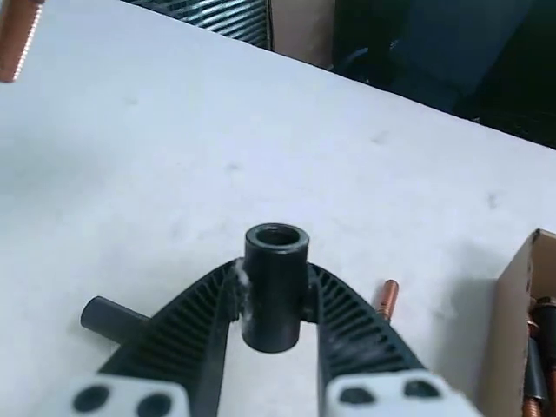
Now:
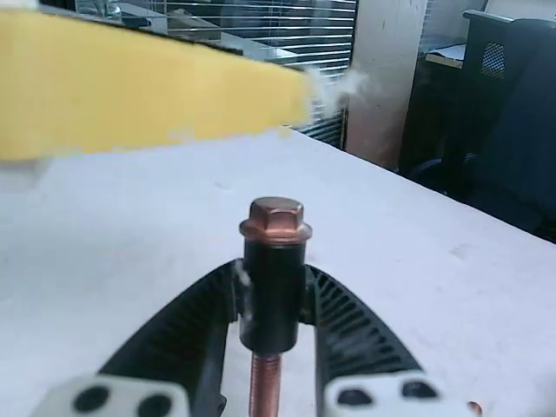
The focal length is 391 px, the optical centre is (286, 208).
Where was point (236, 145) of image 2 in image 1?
[142, 55]
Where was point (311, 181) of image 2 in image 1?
[229, 86]
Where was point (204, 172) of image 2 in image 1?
[108, 90]
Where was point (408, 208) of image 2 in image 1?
[331, 102]
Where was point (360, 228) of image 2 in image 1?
[283, 130]
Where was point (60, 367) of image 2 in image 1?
out of view
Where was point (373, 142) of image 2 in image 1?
[304, 38]
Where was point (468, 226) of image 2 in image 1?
[389, 113]
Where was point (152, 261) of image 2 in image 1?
[62, 193]
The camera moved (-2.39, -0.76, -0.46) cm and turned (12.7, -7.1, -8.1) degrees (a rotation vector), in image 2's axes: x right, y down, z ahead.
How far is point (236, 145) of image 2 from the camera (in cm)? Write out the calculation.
Same point in image 1: (142, 55)
Lens distortion: small
With the camera's turn undone = (142, 55) rotated by (-12.7, 7.1, 8.1) degrees = (217, 138)
Shift in x = 217 - 236 = -19 px
Pixels from centre = 217 - 286 = -69 px
Depth = (focal length * move right - pixels from centre * move ahead) / shift = (391 * (-2.39) - (-69) * (-0.46)) / (-19) = (-934.49 - 31.74) / (-19) = -966.23 / (-19) = 50.9 cm
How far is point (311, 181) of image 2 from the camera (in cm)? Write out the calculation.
Same point in image 1: (229, 86)
Lens distortion: small
With the camera's turn undone = (229, 86) rotated by (-12.7, 7.1, 8.1) degrees = (290, 174)
Shift in x = 290 - 311 = -21 px
Pixels from centre = 290 - 286 = 4 px
Depth = (focal length * move right - pixels from centre * move ahead) / shift = (391 * (-2.39) - 4 * (-0.46)) / (-21) = (-934.49 - (-1.84)) / (-21) = -932.65 / (-21) = 44.4 cm
